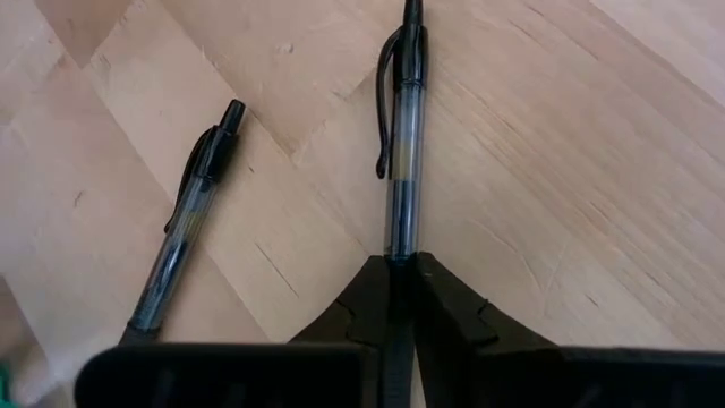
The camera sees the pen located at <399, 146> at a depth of 0.107 metres.
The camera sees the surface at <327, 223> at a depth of 0.121 metres.
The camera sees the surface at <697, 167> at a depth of 0.093 metres.
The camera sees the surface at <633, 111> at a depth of 0.097 metres.
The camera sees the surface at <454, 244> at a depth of 0.109 metres.
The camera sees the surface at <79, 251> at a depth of 0.152 metres.
